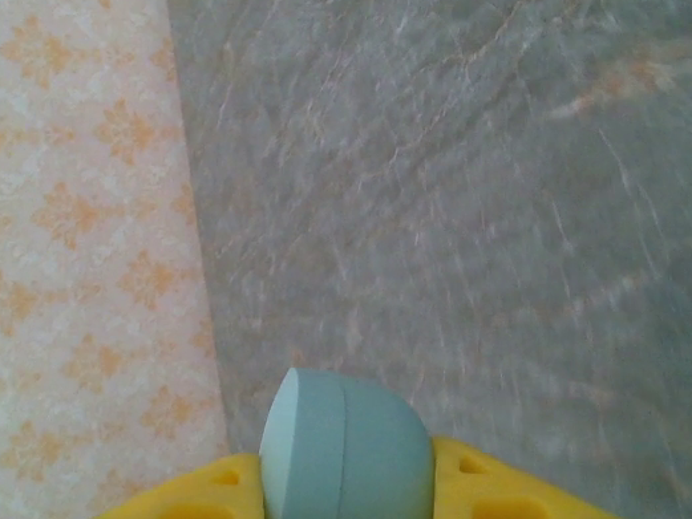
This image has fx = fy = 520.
- Estimate the distance from the camera to the spot at 324,39. Give it in millimeters.
- 235mm
- What's the depth to the spot at 258,55? Give it in millimeters.
- 296mm
- What's the straight distance from the spot at 324,39 over to the spot at 120,259? Give it in millimeters.
- 356mm
- What's the as-the-crow-flies distance from the spot at 542,244 to the spot at 501,485? Give it in millimeters.
- 94mm
- For this image, determine the depth of the spot at 628,349. Give it in millimeters.
- 134mm
- I wonder if the spot at 145,39 is further away from the camera than the spot at 542,244. Reply YES or NO.
- YES
- What's the range from the camera to the spot at 501,485? Give it in millimeters.
- 74mm
